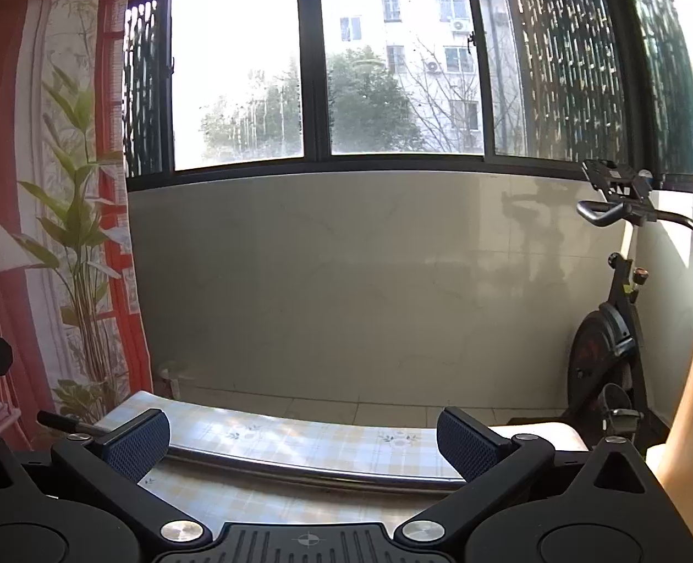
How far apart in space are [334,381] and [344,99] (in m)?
1.23

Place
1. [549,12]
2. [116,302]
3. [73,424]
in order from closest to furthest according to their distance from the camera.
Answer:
[73,424]
[116,302]
[549,12]

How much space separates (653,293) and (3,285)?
1936 mm

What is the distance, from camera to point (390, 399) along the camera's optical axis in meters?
1.73

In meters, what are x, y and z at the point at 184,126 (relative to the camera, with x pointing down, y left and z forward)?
(-0.781, 0.776, 1.818)

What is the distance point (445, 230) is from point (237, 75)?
118.5 centimetres

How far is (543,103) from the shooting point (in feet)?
5.20

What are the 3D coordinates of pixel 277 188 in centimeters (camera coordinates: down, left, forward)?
(-38.2, 27.7, 164.3)

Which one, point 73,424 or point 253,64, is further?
point 253,64

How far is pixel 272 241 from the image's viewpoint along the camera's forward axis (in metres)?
1.69

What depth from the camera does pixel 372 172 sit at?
156.6 cm

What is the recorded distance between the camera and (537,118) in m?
1.60

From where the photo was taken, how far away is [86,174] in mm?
970

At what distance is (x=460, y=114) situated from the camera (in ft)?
5.25

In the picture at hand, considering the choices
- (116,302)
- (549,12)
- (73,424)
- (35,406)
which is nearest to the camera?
(73,424)

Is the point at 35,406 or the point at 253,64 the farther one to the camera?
the point at 253,64

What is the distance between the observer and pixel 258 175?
169.7cm

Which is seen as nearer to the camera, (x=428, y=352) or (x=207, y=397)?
(x=428, y=352)

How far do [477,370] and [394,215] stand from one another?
2.377 ft

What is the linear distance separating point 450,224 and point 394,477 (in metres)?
1.18

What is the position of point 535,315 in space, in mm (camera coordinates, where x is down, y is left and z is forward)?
(127, -784, 1566)

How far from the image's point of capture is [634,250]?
1089 mm

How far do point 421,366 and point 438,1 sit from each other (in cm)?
161.6
